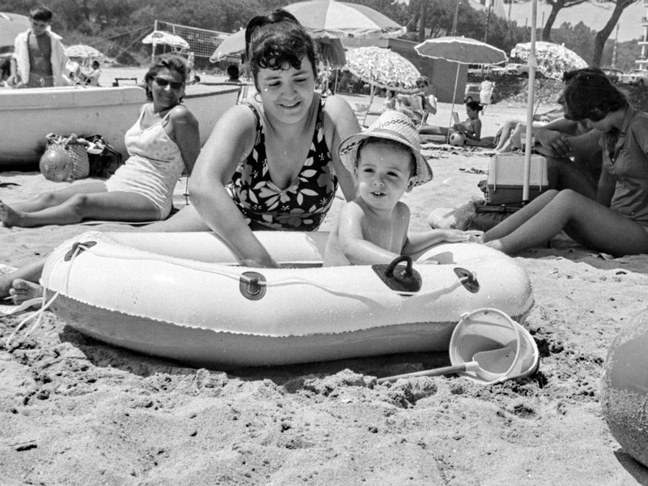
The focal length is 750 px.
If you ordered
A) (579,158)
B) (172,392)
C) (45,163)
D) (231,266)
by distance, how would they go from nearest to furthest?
(172,392)
(231,266)
(579,158)
(45,163)

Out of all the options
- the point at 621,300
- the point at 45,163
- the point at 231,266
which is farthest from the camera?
the point at 45,163

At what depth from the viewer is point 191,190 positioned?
11.0 ft

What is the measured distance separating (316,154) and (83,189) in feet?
8.90

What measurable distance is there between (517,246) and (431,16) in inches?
2966

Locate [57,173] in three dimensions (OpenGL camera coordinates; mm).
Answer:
(-2670, 693, -7653)

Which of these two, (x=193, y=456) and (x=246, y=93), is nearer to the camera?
(x=193, y=456)

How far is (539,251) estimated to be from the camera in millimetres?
5227

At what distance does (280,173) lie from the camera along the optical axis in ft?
12.2

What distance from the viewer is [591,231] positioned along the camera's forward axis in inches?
196

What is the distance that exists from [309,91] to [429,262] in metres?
0.97

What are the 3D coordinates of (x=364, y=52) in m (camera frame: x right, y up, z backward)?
(1.08, 5.02, -19.80)

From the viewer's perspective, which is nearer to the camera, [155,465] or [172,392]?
[155,465]

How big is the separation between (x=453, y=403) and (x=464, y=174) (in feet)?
22.4

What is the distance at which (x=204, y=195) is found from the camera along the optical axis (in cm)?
329

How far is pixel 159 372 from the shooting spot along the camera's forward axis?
115 inches

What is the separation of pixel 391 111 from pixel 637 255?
2427 millimetres

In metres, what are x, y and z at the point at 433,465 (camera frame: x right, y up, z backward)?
(0.32, -0.66, -2.21)

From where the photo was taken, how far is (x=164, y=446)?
233cm

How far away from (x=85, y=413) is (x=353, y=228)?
132 cm

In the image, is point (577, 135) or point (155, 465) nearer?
point (155, 465)

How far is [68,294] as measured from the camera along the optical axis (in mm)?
2983

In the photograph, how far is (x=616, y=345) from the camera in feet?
7.07
